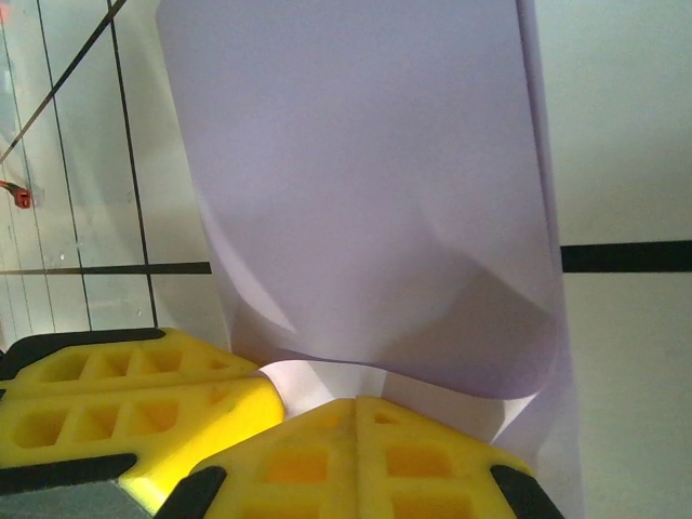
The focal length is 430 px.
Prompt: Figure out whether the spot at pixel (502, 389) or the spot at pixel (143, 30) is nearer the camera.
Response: the spot at pixel (502, 389)

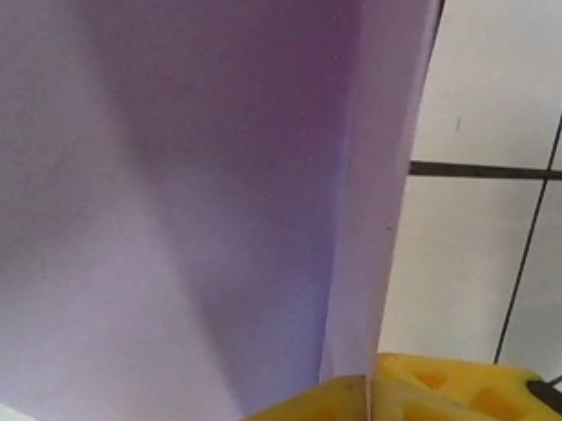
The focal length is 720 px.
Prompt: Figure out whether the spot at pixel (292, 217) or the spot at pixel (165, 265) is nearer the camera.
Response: the spot at pixel (165, 265)

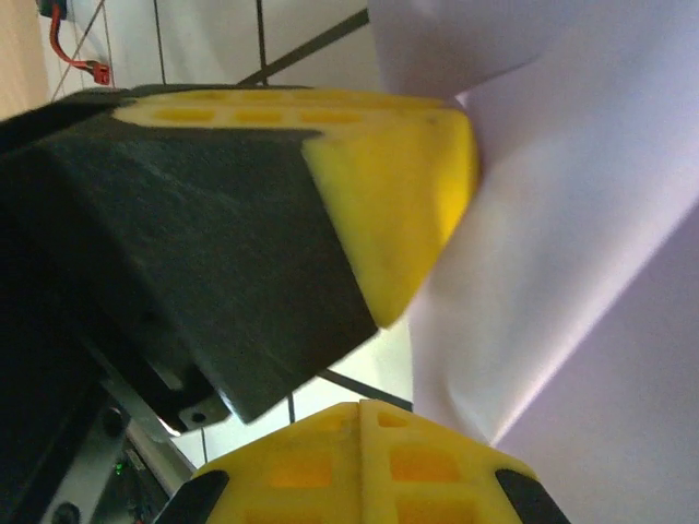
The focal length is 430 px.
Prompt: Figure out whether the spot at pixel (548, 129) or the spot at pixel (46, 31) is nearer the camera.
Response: the spot at pixel (548, 129)

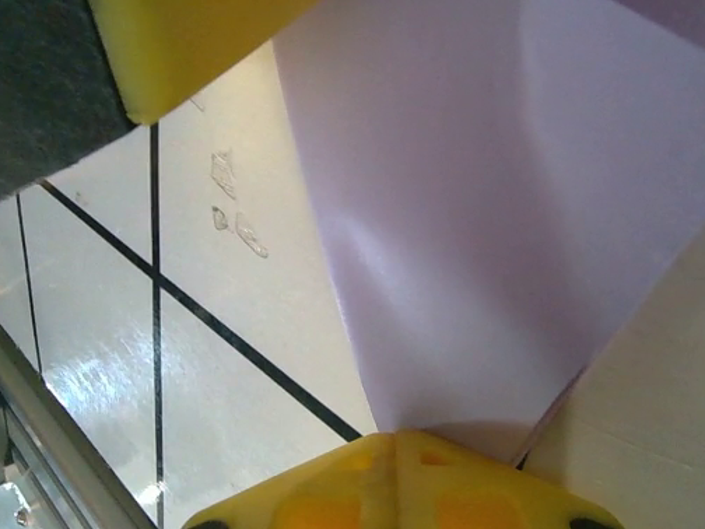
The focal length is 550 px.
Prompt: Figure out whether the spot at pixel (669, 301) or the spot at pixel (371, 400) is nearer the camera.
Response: the spot at pixel (669, 301)

